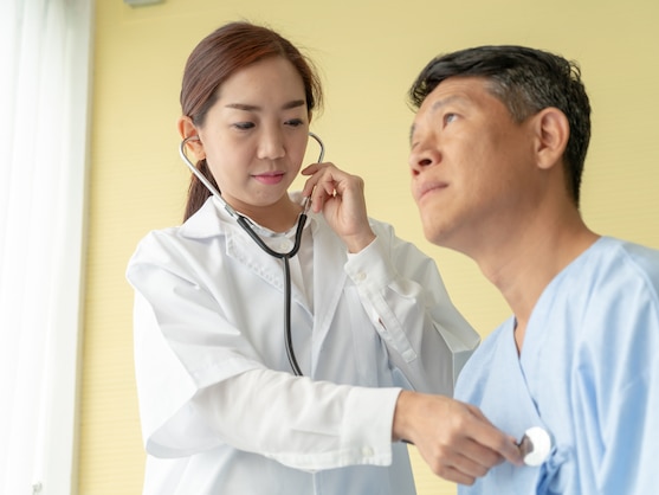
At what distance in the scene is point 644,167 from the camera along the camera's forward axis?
296 cm

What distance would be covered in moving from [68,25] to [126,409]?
1.37m

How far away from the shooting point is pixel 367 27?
321cm

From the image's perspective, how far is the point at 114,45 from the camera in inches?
132

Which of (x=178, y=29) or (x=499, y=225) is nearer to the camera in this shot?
(x=499, y=225)

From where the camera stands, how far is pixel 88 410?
120 inches

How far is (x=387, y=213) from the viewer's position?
3.04m

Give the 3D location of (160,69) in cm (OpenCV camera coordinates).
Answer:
(-61, -65, 331)

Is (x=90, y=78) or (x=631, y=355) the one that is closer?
(x=631, y=355)

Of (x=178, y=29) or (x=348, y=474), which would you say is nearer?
(x=348, y=474)

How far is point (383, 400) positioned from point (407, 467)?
1.46 feet

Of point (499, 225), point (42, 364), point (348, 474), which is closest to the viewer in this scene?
point (499, 225)

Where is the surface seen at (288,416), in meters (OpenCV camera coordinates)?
(-0.06, 0.26, 1.38)

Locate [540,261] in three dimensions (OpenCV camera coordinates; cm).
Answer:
(30, 2, 130)

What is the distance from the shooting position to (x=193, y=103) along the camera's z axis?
171 centimetres

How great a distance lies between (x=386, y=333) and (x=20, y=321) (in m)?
1.55

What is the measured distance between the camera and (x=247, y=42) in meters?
1.68

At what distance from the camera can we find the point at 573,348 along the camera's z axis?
1187mm

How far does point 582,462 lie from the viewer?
44.6 inches

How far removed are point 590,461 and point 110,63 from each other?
8.67 ft

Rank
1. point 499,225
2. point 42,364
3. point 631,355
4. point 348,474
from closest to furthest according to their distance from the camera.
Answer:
point 631,355, point 499,225, point 348,474, point 42,364

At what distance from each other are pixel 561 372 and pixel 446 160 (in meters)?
0.35

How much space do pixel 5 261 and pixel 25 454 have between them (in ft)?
1.91
